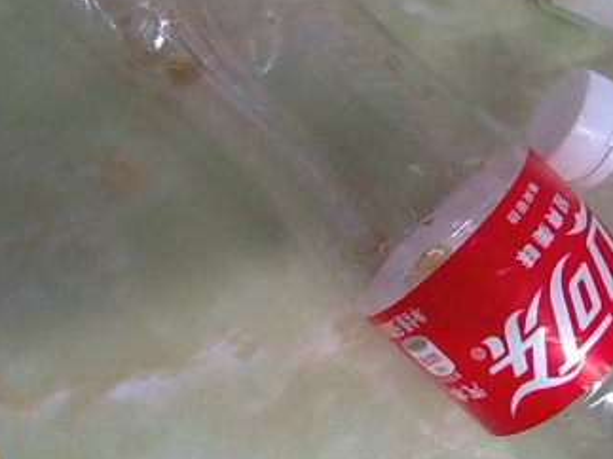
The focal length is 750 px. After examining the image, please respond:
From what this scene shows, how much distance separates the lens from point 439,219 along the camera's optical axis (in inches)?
6.81

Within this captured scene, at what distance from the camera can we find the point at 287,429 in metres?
0.209

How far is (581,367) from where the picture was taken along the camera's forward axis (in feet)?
0.553

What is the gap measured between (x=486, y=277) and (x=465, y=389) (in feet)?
0.101

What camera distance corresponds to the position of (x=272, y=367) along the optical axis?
0.211 meters

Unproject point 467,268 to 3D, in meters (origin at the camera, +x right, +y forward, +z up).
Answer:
(0.036, 0.165, -0.009)

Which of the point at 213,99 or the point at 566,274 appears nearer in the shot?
the point at 566,274

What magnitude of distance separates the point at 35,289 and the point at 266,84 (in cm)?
8.3

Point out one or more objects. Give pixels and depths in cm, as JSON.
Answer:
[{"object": "red label", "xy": [511, 306], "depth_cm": 16.5}]

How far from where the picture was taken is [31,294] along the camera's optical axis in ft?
0.650

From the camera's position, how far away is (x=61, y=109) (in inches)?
8.10

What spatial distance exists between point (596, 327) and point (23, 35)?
167mm

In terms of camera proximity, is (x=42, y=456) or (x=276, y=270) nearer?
(x=42, y=456)

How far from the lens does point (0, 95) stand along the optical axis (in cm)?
20.2

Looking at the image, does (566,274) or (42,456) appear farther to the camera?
(42,456)

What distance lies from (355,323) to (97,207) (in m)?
0.079

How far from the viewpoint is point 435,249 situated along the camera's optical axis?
0.546 ft

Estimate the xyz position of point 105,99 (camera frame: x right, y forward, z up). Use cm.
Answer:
(-5.5, 20.9, 3.6)
